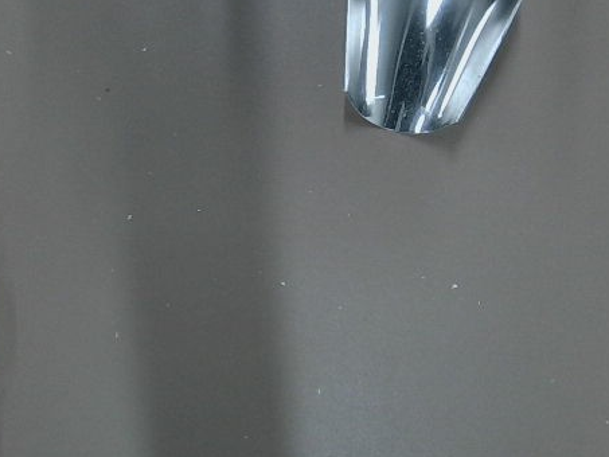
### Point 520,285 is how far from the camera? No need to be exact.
37 cm

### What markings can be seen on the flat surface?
It is scattered with small pale specks.

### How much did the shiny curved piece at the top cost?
Can't tell from the photo.

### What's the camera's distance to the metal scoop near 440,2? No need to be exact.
34 cm

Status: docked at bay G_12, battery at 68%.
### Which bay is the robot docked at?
Bay G_12.

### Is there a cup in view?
No, there is no cup in view.

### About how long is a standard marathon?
About 42 kilometres.

